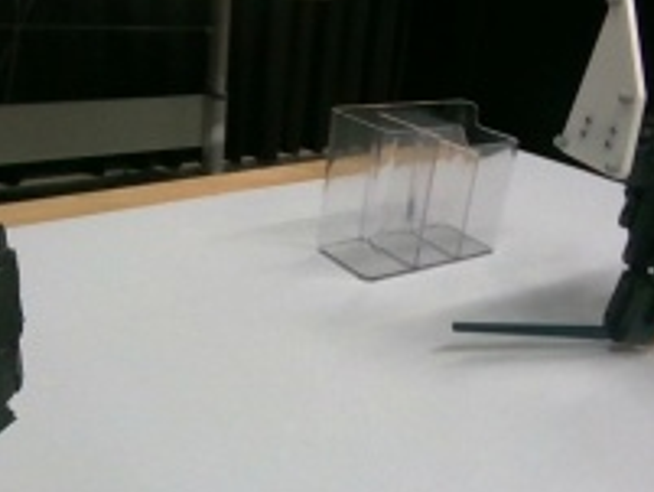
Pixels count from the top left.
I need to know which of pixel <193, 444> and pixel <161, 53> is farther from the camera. pixel <161, 53>
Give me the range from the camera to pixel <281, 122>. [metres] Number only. 2.73
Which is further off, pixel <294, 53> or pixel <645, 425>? pixel <294, 53>
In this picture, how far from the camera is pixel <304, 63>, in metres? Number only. 2.67
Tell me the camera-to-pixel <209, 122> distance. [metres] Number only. 1.97
